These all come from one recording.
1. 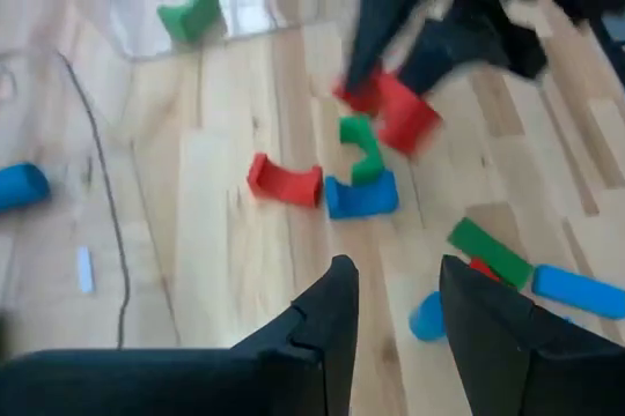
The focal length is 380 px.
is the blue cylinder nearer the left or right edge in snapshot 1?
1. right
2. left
1
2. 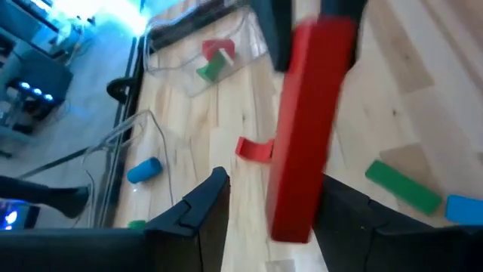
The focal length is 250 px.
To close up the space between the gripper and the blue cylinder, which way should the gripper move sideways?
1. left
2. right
1
